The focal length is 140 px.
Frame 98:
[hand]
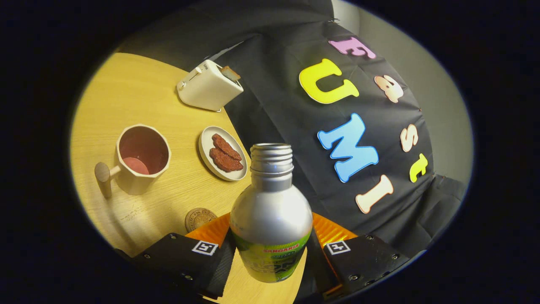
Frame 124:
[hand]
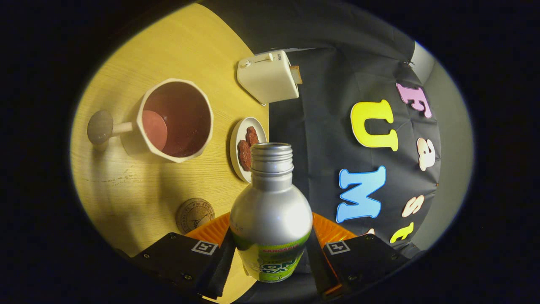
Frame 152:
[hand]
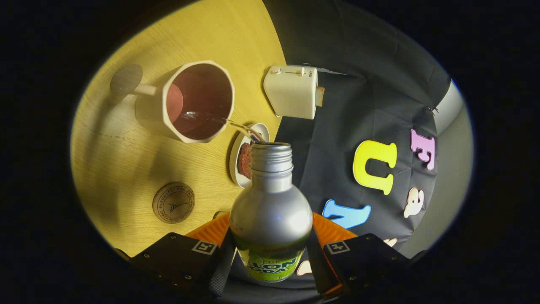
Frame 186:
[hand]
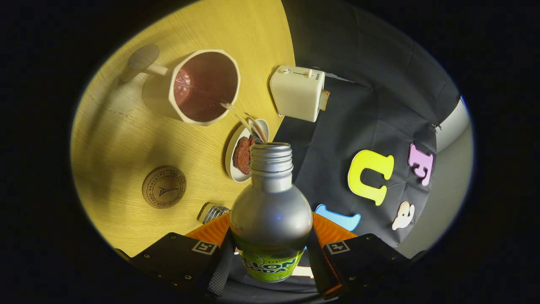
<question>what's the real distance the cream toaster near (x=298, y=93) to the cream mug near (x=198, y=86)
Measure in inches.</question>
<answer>12.3 inches</answer>
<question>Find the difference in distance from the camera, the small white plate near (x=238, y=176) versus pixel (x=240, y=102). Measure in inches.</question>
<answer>2.7 inches</answer>
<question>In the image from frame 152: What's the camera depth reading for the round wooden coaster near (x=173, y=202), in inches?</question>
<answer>6.4 inches</answer>
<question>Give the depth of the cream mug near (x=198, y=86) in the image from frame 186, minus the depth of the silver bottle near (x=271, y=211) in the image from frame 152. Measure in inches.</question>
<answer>1.9 inches</answer>
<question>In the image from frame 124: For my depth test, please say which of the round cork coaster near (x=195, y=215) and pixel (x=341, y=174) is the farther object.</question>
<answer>Pixel (x=341, y=174)</answer>
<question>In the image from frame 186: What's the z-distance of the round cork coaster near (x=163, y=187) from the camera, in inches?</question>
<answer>6.4 inches</answer>
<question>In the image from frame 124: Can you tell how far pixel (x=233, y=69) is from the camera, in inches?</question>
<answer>13.4 inches</answer>
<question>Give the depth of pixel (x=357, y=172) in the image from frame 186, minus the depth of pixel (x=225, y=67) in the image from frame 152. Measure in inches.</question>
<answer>16.3 inches</answer>
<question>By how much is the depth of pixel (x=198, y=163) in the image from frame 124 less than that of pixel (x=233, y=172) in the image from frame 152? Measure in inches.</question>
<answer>3.1 inches</answer>
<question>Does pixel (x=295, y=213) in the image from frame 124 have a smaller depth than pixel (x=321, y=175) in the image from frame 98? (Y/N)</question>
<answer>Y</answer>
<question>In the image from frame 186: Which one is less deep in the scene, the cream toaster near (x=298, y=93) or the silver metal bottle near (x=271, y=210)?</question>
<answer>The silver metal bottle</answer>
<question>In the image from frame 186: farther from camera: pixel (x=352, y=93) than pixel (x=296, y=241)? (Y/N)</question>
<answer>Y</answer>
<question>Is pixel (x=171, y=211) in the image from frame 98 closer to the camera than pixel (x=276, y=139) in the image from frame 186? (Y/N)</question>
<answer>Y</answer>
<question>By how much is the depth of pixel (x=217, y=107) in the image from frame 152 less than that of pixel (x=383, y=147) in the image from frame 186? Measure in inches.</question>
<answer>20.0 inches</answer>
